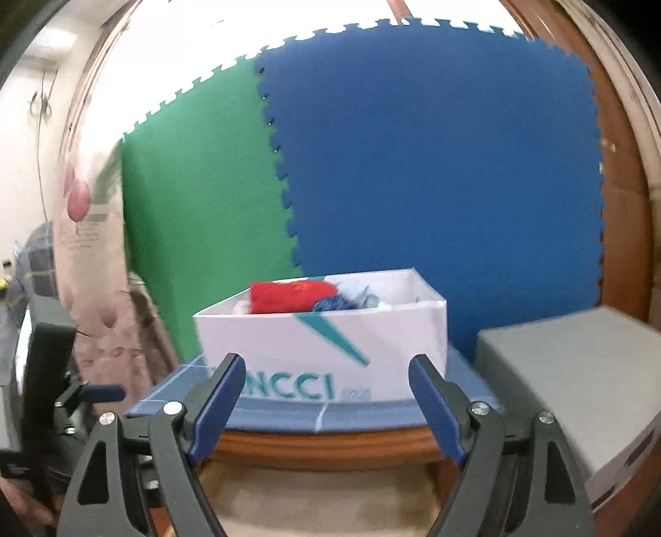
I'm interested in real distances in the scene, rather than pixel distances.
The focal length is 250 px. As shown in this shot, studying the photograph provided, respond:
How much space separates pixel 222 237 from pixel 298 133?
0.351 meters

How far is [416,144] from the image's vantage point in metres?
0.507

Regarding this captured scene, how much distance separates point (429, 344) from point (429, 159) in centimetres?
47.0

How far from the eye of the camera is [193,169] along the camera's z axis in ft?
2.010

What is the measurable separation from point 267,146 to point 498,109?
0.623m

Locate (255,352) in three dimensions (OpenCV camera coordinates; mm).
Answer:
(-84, 79, 285)

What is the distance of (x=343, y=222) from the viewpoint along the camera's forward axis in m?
0.598

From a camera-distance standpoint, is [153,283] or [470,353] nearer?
[470,353]

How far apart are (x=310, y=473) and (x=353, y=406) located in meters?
0.256

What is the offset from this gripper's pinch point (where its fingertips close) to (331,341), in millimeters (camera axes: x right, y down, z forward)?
(4, 21, 132)

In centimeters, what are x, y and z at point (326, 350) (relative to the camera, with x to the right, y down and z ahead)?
(0.1, 6.9, 26.5)

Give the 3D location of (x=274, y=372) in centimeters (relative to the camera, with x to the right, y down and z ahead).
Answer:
(-6.1, 10.3, 28.6)

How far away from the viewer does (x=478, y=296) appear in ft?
1.889

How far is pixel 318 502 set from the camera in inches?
12.37

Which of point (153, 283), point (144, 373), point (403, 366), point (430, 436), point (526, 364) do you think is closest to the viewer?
point (430, 436)

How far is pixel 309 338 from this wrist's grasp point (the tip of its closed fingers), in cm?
13.8

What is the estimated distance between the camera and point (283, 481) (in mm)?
363

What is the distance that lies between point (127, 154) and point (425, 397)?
1.071 metres

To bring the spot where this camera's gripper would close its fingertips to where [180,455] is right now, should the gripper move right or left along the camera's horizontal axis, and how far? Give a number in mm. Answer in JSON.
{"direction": "left", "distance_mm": 43}

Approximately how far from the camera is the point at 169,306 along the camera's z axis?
0.758 metres

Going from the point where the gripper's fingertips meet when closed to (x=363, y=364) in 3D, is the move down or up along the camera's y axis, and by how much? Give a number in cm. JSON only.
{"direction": "down", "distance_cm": 4.8}

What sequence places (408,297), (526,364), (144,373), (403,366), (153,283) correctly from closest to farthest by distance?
(403,366), (526,364), (408,297), (144,373), (153,283)

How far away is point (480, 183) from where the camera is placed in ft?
1.659

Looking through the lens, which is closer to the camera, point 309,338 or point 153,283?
point 309,338

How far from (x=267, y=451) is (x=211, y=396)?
0.635 feet

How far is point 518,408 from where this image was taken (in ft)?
0.901
